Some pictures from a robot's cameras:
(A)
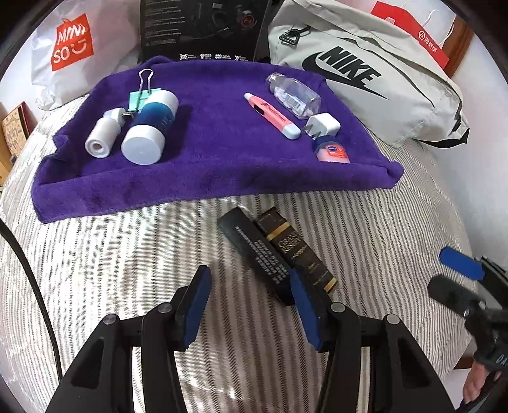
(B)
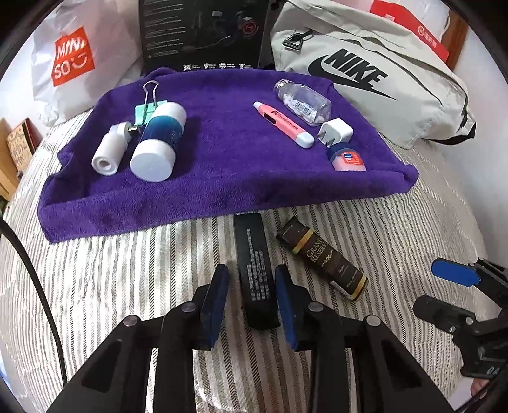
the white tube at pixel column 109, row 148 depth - 131 mm
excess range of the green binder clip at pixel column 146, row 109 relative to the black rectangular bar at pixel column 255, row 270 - 55 mm
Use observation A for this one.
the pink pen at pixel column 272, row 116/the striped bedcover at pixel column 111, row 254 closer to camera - the striped bedcover
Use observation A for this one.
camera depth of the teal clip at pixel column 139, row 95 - 166 mm
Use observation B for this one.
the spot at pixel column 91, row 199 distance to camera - 98 mm
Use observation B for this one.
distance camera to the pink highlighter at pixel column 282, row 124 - 186 mm
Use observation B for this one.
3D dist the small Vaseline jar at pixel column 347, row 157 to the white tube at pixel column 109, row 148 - 219 mm
